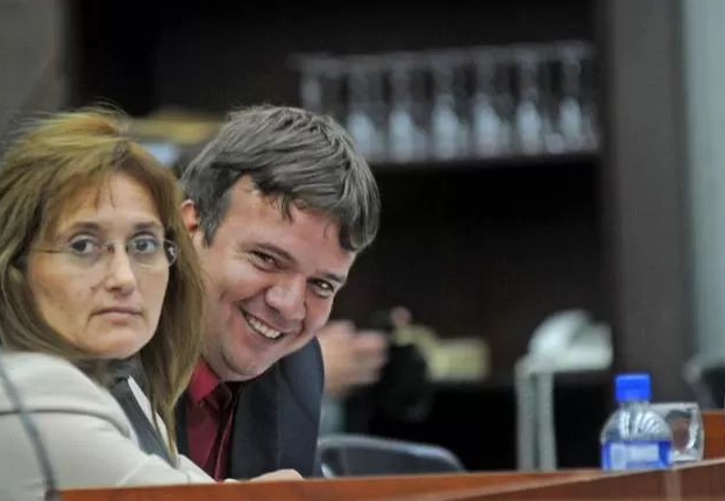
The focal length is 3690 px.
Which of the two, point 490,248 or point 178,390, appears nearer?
point 178,390

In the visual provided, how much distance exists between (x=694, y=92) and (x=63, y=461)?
5397 millimetres

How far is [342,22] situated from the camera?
9.28m

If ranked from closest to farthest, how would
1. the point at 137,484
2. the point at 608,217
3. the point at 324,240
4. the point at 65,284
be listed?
the point at 137,484, the point at 65,284, the point at 324,240, the point at 608,217

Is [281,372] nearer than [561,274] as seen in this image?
Yes

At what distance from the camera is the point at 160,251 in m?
3.98

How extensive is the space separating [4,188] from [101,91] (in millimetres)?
5359

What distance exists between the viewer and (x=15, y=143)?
12.7ft

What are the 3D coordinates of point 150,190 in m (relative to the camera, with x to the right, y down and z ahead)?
(-0.23, -0.06, 3.94)

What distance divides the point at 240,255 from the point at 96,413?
4.88ft

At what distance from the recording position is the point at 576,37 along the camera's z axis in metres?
9.02

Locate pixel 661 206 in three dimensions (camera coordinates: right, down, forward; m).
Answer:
(0.68, -0.10, 8.36)

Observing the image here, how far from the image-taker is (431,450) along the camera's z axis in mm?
6135

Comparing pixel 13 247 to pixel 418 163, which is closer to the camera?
pixel 13 247

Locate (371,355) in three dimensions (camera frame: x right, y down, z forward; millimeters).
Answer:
(15, 165, 5761)

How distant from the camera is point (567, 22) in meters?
9.07

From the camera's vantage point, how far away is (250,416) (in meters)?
4.99

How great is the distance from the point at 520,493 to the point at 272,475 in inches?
29.8

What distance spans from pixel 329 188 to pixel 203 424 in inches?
16.7

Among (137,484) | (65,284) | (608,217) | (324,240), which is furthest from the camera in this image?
(608,217)

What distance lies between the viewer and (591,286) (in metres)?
9.08

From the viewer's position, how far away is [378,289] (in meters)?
9.27

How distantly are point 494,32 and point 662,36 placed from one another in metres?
0.82
